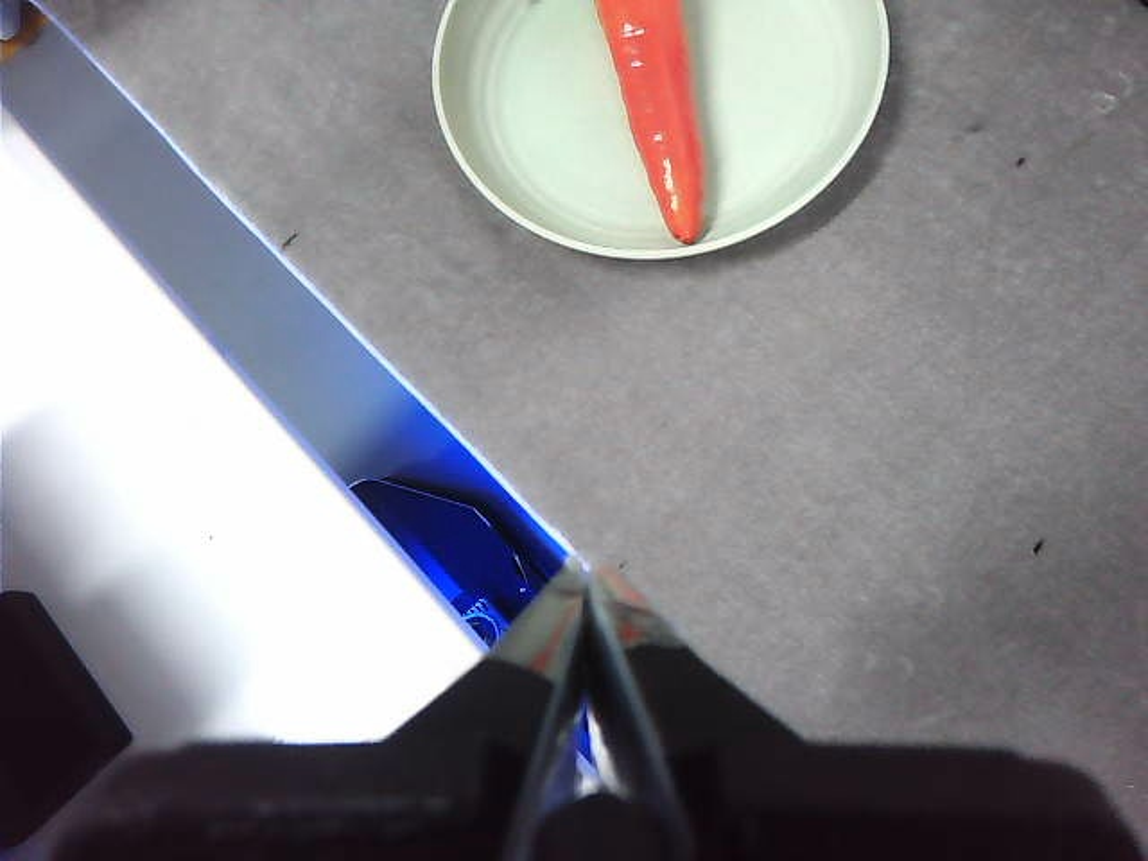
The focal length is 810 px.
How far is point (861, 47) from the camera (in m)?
0.35
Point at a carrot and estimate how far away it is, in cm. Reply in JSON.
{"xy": [643, 27], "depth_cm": 34.7}
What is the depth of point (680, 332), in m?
0.35
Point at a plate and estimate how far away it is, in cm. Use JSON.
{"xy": [786, 70], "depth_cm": 36.9}
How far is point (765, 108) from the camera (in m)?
0.37
